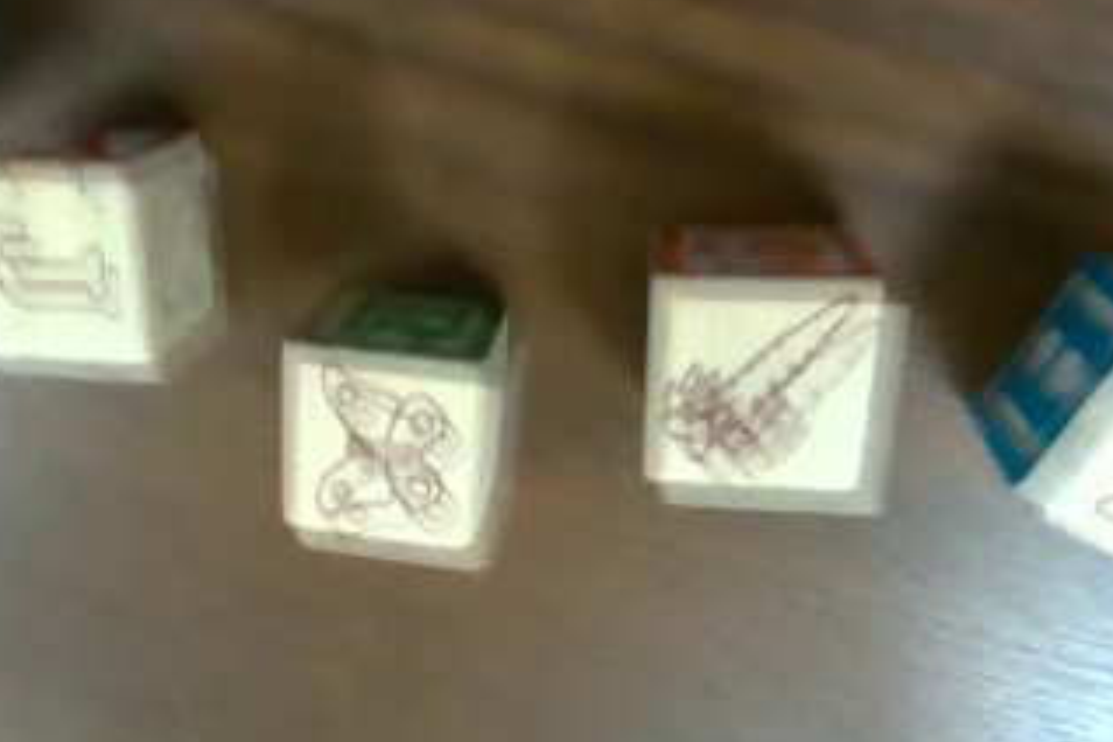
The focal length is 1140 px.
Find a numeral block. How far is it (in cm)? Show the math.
Position in the image: (404, 358)
Edges: (285, 430), (512, 430)
Apparent size = 512 - 285 = 227 px
Physical size ~ 3.4 cm
Depth = focal length * physical size / apparent size = 1140 * 3.4 / 227 = 17.1 cm
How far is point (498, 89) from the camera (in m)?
0.18
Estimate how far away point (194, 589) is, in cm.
22.3
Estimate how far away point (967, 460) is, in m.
0.18
